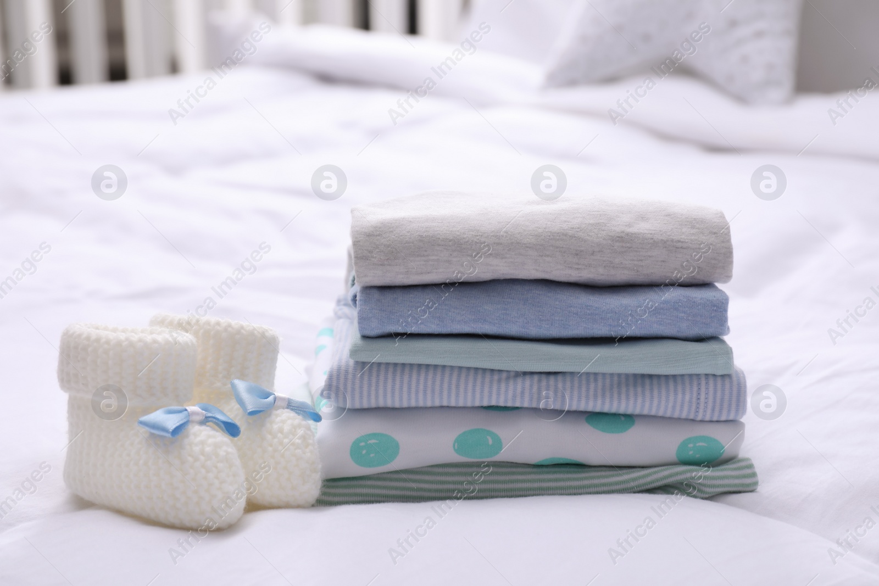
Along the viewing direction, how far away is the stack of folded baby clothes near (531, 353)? 48.1 cm
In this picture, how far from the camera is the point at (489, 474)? 49.6 cm
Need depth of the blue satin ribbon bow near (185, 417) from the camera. 46.0 cm
